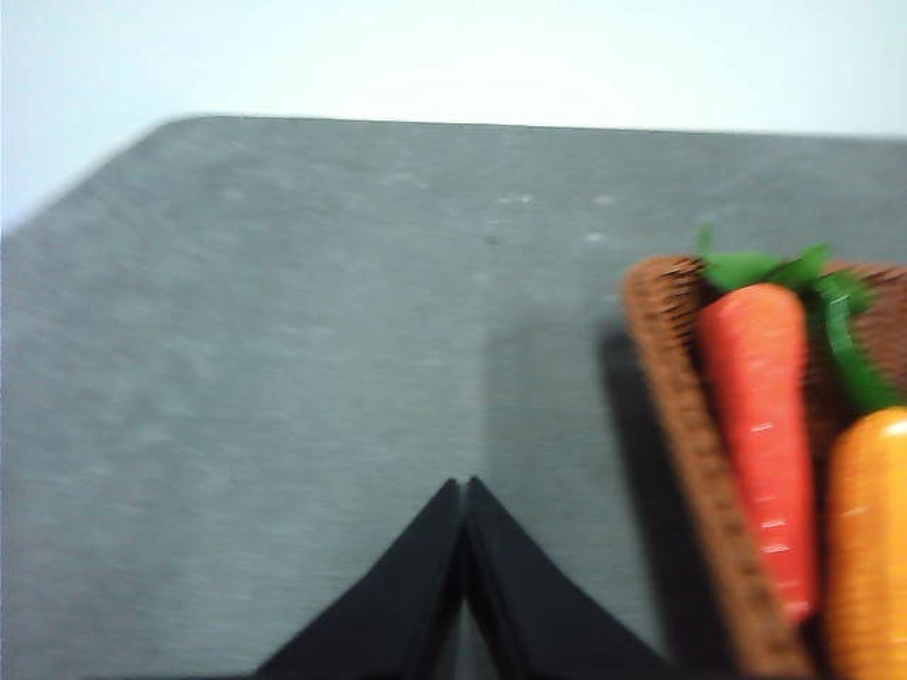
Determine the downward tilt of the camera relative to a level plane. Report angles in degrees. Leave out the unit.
35
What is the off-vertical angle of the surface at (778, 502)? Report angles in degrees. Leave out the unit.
66
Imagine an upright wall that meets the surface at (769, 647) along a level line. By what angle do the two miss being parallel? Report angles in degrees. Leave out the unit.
74
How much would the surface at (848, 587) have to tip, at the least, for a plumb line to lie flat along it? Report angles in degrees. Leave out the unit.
26
